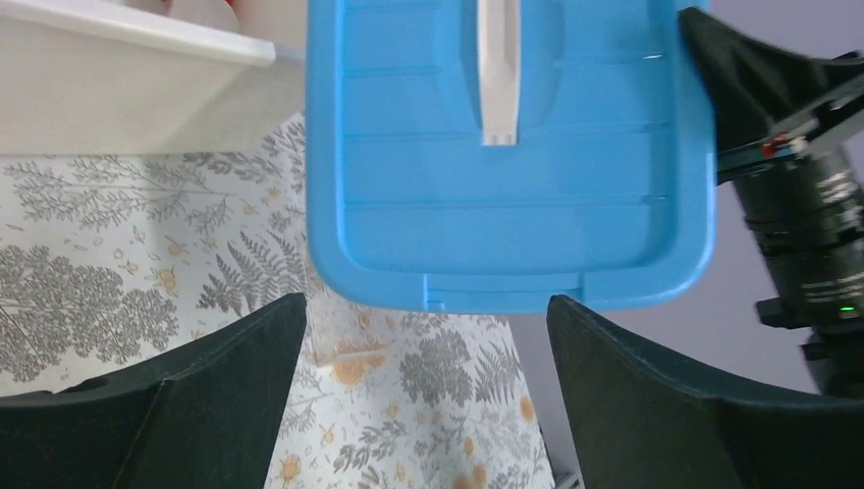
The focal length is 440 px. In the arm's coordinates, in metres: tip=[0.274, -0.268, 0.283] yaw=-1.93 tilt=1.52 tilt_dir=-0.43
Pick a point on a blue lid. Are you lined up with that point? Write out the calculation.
Blue lid: at (460, 226)
Going straight down, the gripper lands at: (127, 428)
Error right in the picture ~ 0.060 m
Error up in the picture ~ 0.083 m
Picture right, in the arm's axes = (cos(yaw), sin(yaw)) = (cos(-1.93), sin(-1.93)) = (-0.352, -0.936)
Picture up, in the arm's axes = (-sin(yaw), cos(yaw)) = (0.936, -0.352)
Move = error right * picture right + error up * picture up = 0.060 * (-0.352, -0.936) + 0.083 * (0.936, -0.352) = (0.057, -0.085) m
Goal = tip + move = (0.274, -0.268) + (0.057, -0.085) = (0.331, -0.353) m
Length of the move = sqrt(0.057**2 + (-0.085)**2) = 0.102 m
Lined up (within 0.02 m)? 0.102 >= 0.02, so no
